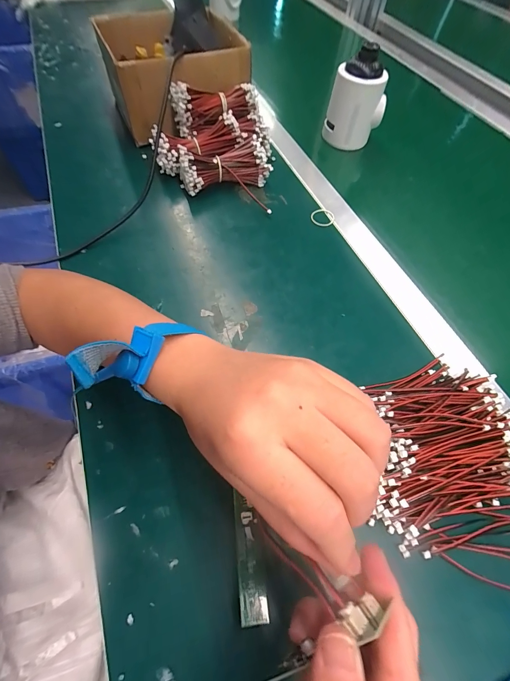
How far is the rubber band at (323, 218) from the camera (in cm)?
42.8
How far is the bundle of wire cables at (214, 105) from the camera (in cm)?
45.9
